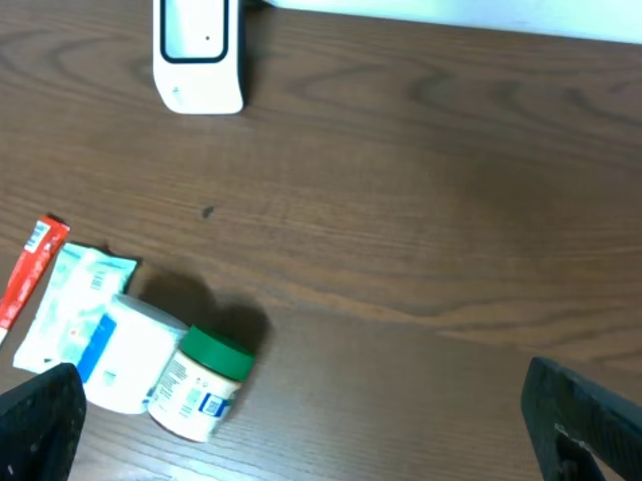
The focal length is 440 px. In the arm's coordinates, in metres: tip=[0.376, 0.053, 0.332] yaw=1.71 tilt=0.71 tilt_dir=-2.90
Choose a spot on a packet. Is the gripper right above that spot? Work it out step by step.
Packet: at (92, 274)
Spot straight below the gripper: (327, 374)
Offset right in the image ≈ -0.237 m
Offset up in the image ≈ 0.095 m
Image right, in the arm's axes = (cos(yaw), sin(yaw)) = (cos(1.71), sin(1.71)) = (-0.139, 0.990)
Image up, in the arm's axes = (-sin(yaw), cos(yaw)) = (-0.990, -0.139)
Move = offset right * image right + offset up * image up = -0.237 * (-0.139, 0.990) + 0.095 * (-0.990, -0.139) = (-0.061, -0.248) m
Goal = tip + move = (0.376, 0.053) + (-0.061, -0.248) = (0.315, -0.195) m
Distance to move = sqrt((-0.061)^2 + (-0.248)^2) = 0.255 m
Lined up (within 0.02 m)? 0.255 >= 0.02, so no
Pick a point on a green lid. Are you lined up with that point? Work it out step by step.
Green lid: at (214, 351)
Spot straight below the gripper: (327, 374)
Offset right in the image ≈ -0.095 m
Offset up in the image ≈ 0.019 m
Image right, in the arm's axes = (cos(yaw), sin(yaw)) = (cos(1.71), sin(1.71)) = (-0.139, 0.990)
Image up, in the arm's axes = (-sin(yaw), cos(yaw)) = (-0.990, -0.139)
Move = offset right * image right + offset up * image up = -0.095 * (-0.139, 0.990) + 0.019 * (-0.990, -0.139) = (-0.006, -0.097) m
Goal = tip + move = (0.376, 0.053) + (-0.006, -0.097) = (0.370, -0.044) m
Distance to move = sqrt((-0.006)^2 + (-0.097)^2) = 0.097 m
Lined up (within 0.02 m)? 0.097 >= 0.02, so no
